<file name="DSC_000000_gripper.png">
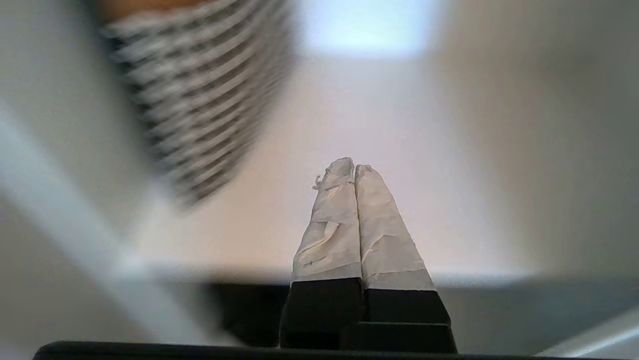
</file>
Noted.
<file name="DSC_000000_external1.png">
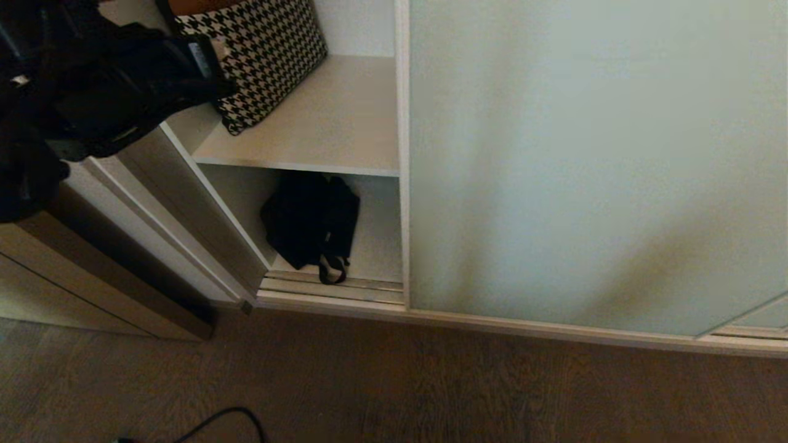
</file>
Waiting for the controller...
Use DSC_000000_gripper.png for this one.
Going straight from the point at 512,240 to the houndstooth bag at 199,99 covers 41 cm.
